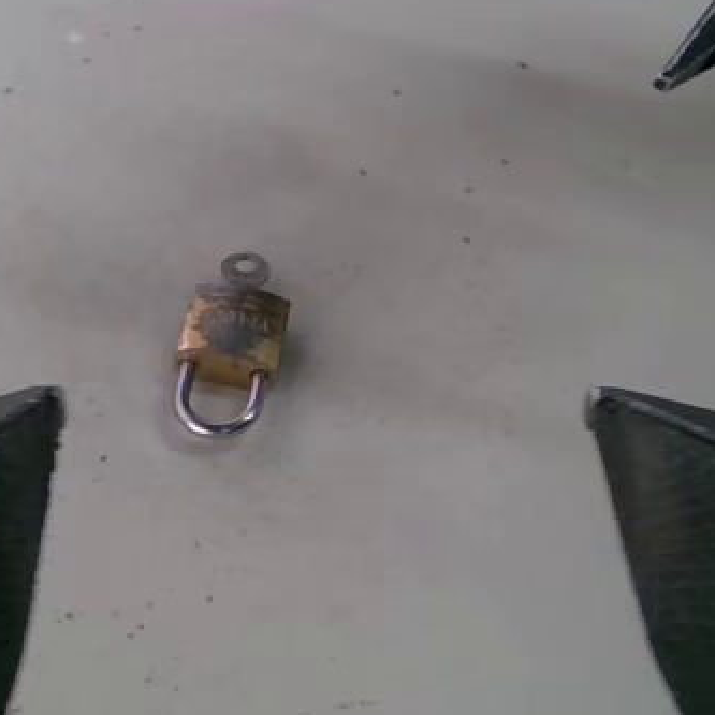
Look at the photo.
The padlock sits 194 mm from the camera.
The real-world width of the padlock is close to 23 mm.
